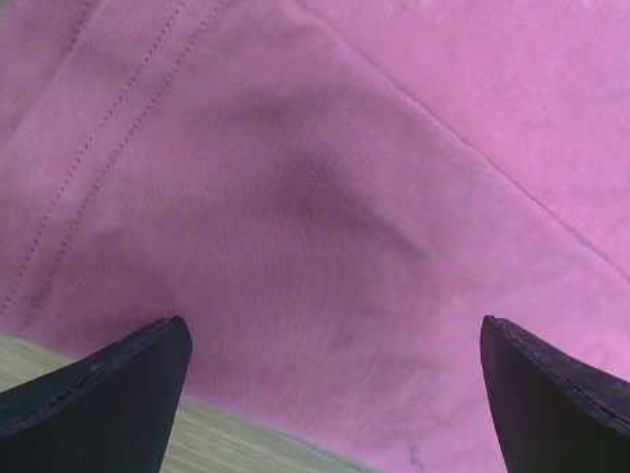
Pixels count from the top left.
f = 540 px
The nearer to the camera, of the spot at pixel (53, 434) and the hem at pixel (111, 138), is the spot at pixel (53, 434).
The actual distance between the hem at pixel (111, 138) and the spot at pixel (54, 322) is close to 56 mm.
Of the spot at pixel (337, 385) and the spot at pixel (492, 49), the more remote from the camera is the spot at pixel (337, 385).
